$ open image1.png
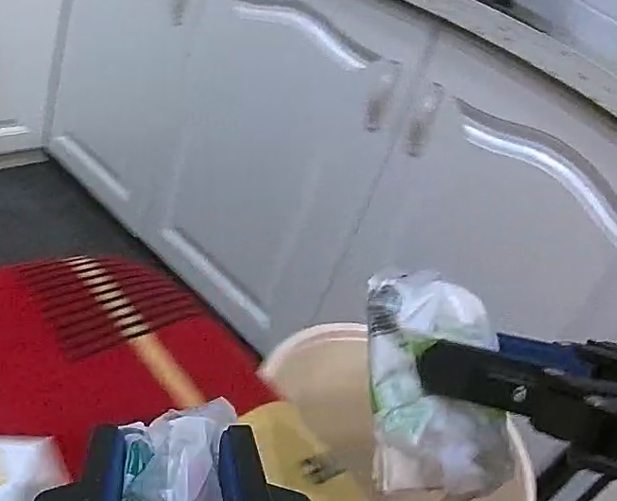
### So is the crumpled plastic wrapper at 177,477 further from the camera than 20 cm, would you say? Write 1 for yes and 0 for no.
0

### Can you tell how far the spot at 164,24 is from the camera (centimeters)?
105.1 cm.

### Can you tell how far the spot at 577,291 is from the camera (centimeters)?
69.1 cm.

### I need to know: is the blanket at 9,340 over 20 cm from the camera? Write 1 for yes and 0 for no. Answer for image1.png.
1

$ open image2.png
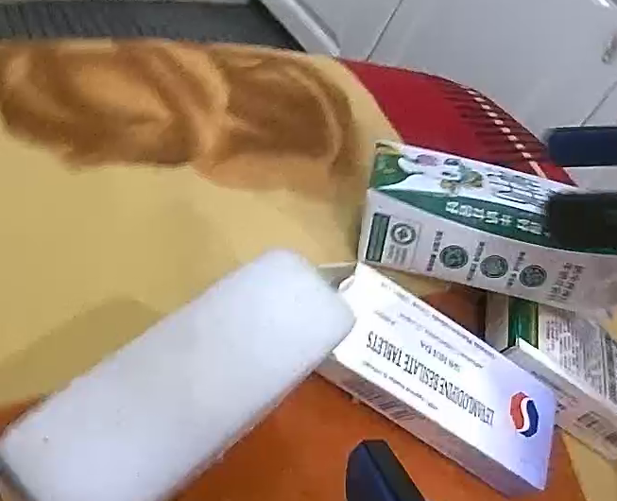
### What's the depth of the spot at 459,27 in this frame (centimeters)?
103.6 cm.

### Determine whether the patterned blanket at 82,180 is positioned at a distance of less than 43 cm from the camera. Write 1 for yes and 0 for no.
1

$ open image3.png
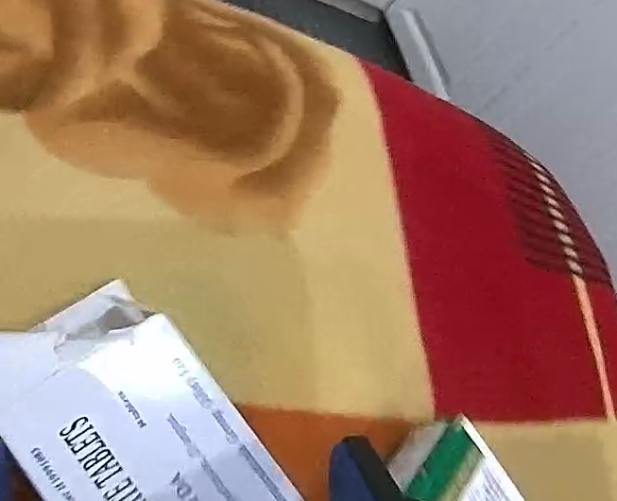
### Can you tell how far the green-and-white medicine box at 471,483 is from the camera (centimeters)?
14.6 cm.

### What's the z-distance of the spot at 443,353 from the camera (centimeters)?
20.4 cm.

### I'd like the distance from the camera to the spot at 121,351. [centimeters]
11.5 cm.

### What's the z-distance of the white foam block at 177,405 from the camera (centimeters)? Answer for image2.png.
11.8 cm.

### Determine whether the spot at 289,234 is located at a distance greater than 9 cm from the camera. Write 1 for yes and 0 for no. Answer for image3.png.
1

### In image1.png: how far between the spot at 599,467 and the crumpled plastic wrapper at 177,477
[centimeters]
11.2 cm.

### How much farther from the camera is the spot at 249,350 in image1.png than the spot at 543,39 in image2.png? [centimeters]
19.7 cm.

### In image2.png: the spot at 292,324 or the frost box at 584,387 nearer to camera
The spot at 292,324.

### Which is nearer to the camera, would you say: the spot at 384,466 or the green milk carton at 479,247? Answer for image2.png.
The spot at 384,466.

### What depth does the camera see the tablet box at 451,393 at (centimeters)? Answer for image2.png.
20.0 cm.

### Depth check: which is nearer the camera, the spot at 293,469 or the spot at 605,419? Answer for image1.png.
The spot at 605,419.

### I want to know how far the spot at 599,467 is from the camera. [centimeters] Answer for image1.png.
13.8 cm.

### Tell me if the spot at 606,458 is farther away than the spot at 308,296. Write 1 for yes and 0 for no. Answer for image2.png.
1

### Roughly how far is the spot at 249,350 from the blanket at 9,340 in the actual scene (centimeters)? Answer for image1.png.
81.8 cm.

